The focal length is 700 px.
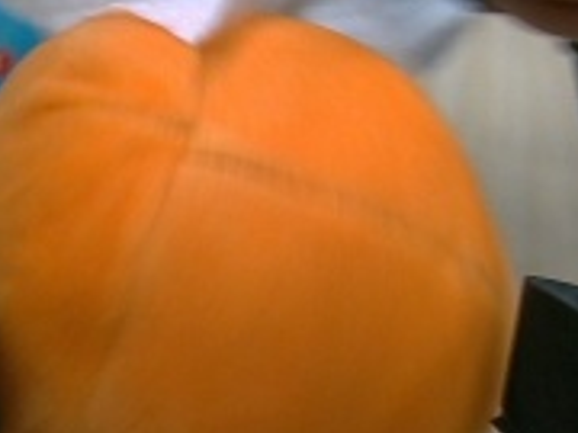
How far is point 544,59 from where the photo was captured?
0.397 metres

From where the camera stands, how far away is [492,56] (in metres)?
0.395

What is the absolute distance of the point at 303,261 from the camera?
0.079 metres

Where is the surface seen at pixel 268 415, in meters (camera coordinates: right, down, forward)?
(-0.002, 0.022, 0.077)

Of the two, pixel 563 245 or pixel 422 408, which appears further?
pixel 563 245

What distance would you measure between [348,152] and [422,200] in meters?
0.011

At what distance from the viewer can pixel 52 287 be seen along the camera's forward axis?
0.078m

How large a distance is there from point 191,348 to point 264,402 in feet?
0.033

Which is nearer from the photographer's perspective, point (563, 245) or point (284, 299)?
point (284, 299)

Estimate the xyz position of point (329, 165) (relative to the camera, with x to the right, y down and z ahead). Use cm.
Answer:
(0.4, -0.6, 8.5)

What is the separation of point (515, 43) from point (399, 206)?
0.352 meters

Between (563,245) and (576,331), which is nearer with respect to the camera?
(576,331)

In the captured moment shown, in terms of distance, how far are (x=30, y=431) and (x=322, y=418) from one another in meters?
0.035

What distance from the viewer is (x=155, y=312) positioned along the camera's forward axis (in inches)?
2.98

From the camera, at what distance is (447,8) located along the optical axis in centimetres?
15.0

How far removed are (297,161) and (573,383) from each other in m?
0.043

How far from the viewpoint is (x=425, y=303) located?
3.37 inches

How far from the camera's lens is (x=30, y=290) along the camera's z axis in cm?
7.9

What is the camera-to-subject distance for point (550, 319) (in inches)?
3.65

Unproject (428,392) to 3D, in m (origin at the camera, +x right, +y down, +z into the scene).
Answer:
(0.016, 0.021, 0.085)

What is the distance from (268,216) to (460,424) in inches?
1.48
